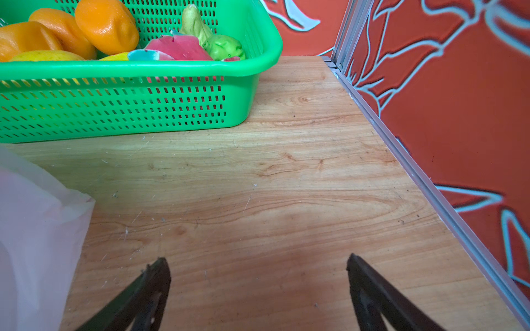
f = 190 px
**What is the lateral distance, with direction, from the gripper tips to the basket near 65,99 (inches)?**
Left 7.1 inches.

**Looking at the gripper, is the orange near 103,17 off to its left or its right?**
Left.

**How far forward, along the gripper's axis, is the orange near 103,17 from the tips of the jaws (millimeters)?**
Around 264 millimeters.

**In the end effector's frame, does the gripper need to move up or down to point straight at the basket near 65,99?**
Up.

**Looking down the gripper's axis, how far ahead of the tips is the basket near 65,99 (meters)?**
Around 0.122 meters.

